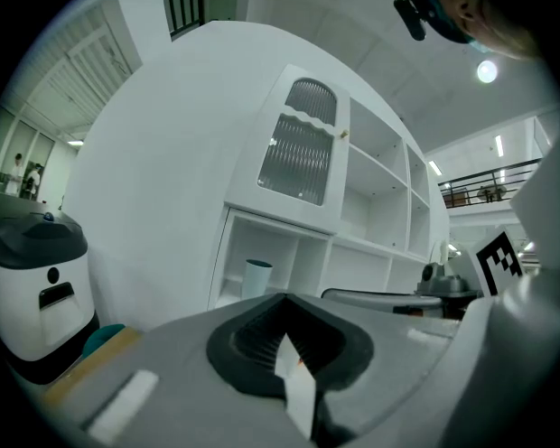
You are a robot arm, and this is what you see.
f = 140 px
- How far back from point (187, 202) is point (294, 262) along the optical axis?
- 10.2 centimeters
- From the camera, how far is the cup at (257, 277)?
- 32.7 centimeters
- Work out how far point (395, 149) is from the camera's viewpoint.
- 55.2 centimeters
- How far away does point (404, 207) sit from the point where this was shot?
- 47.4 centimeters
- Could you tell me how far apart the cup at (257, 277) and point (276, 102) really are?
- 50.0 centimeters
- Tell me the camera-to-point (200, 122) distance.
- 46.5 centimeters
